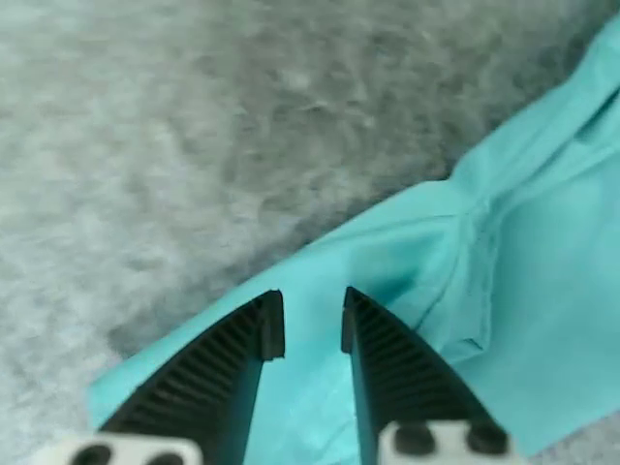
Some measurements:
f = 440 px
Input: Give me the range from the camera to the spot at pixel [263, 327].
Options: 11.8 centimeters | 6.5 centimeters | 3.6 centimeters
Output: 11.8 centimeters
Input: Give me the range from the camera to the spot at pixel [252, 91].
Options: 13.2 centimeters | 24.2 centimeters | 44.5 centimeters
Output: 13.2 centimeters
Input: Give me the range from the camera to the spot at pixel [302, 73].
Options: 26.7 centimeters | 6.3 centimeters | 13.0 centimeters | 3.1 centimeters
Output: 13.0 centimeters
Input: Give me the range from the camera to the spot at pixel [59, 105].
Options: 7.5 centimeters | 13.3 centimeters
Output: 13.3 centimeters
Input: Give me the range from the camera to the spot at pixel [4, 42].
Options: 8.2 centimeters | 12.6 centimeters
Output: 12.6 centimeters
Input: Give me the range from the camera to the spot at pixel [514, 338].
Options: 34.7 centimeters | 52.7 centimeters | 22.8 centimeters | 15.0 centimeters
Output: 15.0 centimeters
